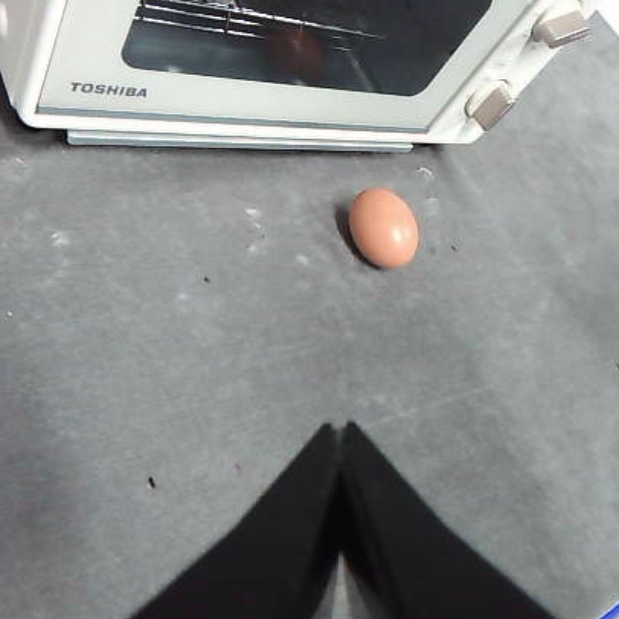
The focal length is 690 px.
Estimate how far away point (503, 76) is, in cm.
51.8
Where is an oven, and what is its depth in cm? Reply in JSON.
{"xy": [284, 23], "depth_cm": 37.9}
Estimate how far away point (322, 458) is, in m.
0.104
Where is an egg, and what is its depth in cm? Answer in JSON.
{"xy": [384, 227], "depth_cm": 45.9}
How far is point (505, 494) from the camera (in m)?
0.419
